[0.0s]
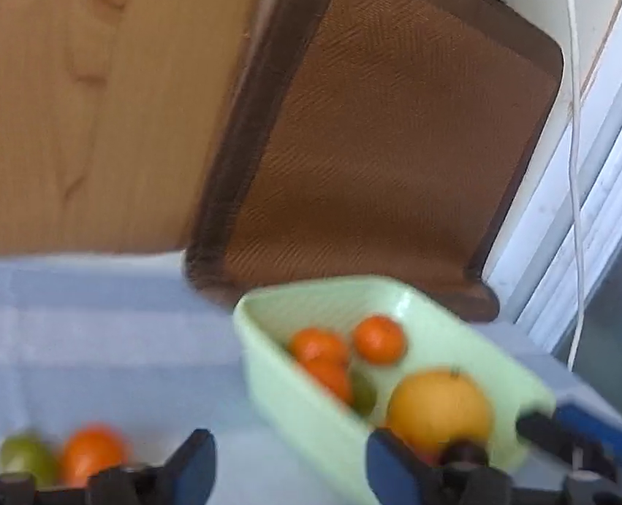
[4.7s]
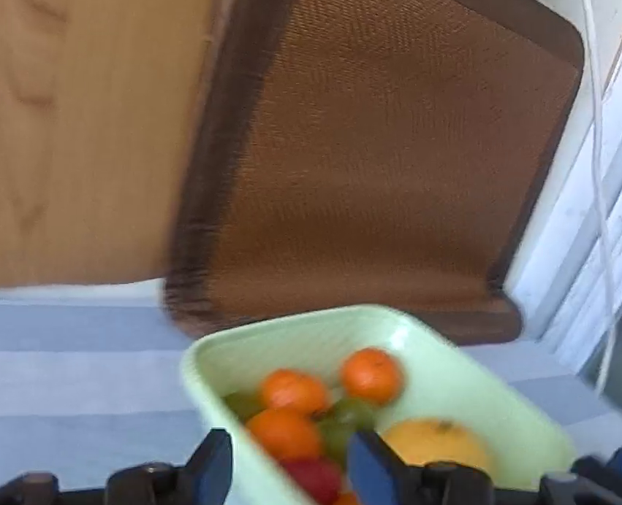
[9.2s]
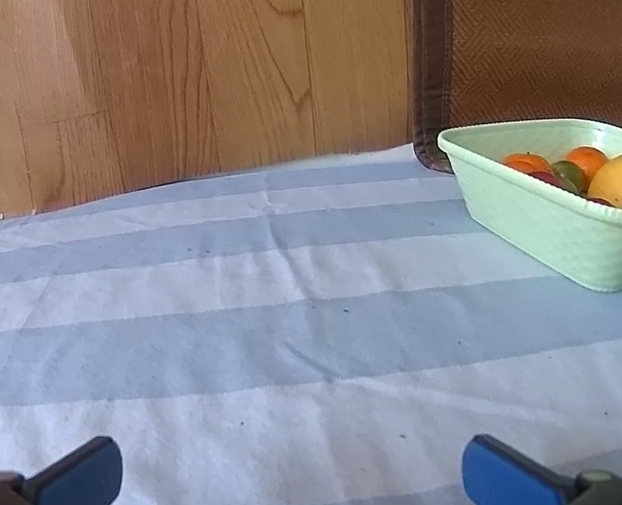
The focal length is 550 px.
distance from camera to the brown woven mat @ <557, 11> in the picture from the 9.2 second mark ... 45.0 cm
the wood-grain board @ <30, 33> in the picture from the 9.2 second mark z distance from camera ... 40.8 cm
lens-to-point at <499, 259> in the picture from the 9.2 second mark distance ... 30.3 cm
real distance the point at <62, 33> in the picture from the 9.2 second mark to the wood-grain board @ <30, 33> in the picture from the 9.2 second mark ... 3.0 cm
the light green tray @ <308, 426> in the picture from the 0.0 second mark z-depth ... 27.1 cm
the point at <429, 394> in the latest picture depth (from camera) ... 20.8 cm
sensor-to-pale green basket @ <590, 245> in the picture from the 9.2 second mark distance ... 25.0 cm
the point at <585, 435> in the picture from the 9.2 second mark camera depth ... 18.0 cm
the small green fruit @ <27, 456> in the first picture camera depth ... 19.0 cm
